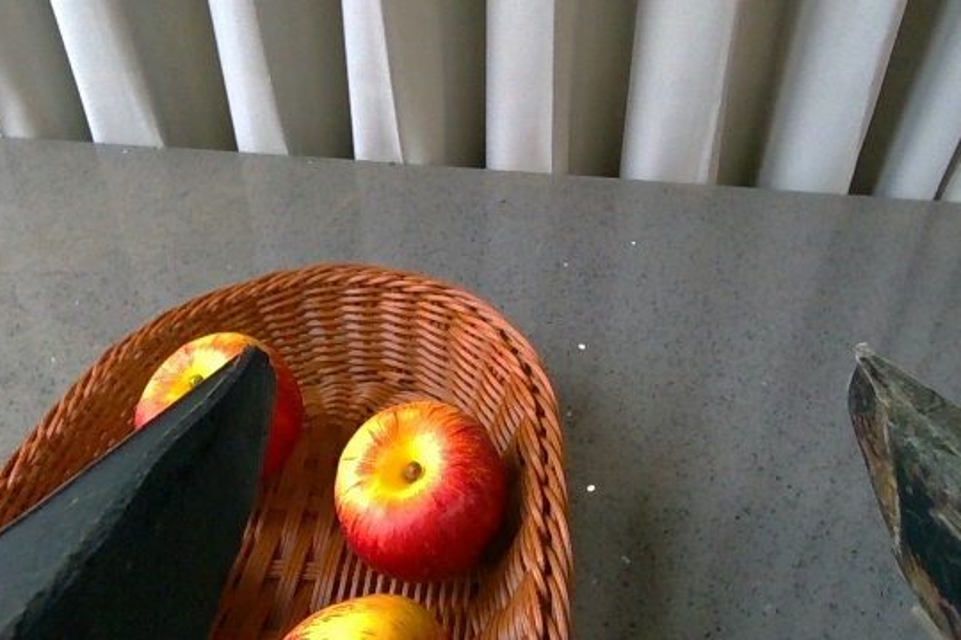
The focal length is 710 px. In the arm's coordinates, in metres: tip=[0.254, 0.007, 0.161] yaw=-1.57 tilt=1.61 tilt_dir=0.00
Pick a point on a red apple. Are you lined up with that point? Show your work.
Red apple: at (381, 614)
Where the gripper would land if lowered straight down: below the image
Offset right in the image ≈ -0.039 m
Offset up in the image ≈ 0.062 m
Image right, in the arm's axes = (cos(yaw), sin(yaw)) = (cos(-1.57), sin(-1.57)) = (0.001, -1.000)
Image up, in the arm's axes = (-sin(yaw), cos(yaw)) = (1.000, 0.001)
Move = offset right × image right + offset up × image up = -0.039 × (0.001, -1.000) + 0.062 × (1.000, 0.001) = (0.062, 0.039) m
Target = tip + move = (0.254, 0.007) + (0.062, 0.039) = (0.316, 0.046) m
Length of the move = √(0.062² + 0.039²) = 0.073 m
Lined up (within 0.02 m)? 0.073 ≥ 0.02, so no
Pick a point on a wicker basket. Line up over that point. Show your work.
Wicker basket: at (371, 338)
Where the gripper would land if lowered straight down: below the image
Offset right in the image ≈ -0.071 m
Offset up in the image ≈ 0.254 m
Image right, in the arm's axes = (cos(yaw), sin(yaw)) = (cos(-1.57), sin(-1.57)) = (0.001, -1.000)
Image up, in the arm's axes = (-sin(yaw), cos(yaw)) = (1.000, 0.001)
Move = offset right × image right + offset up × image up = -0.071 × (0.001, -1.000) + 0.254 × (1.000, 0.001) = (0.254, 0.071) m
Target = tip + move = (0.254, 0.007) + (0.254, 0.071) = (0.508, 0.078) m
Length of the move = √(0.254² + 0.071²) = 0.264 m
Lined up before moving (within 0.02 m)? 0.264 ≥ 0.02, so no
